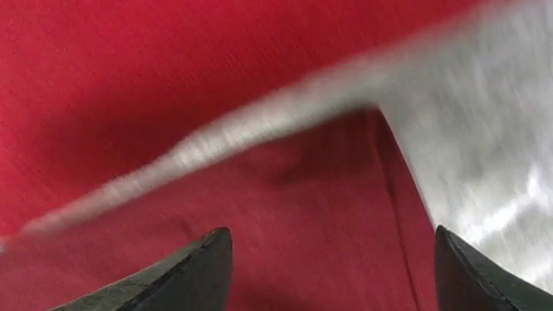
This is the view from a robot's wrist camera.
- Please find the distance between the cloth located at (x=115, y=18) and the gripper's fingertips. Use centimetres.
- 9.9 centimeters.
